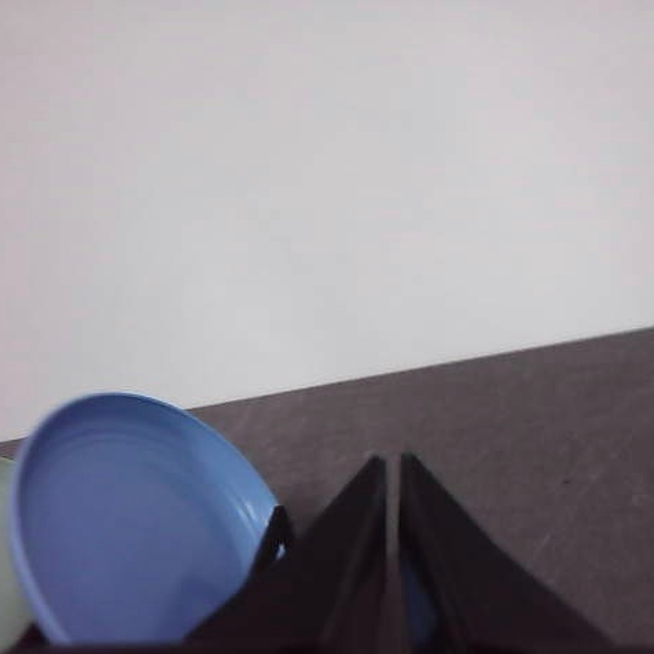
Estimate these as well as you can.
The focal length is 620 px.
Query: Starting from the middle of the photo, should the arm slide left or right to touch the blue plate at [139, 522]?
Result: left
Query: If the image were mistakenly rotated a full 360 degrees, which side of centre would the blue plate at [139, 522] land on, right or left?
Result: left
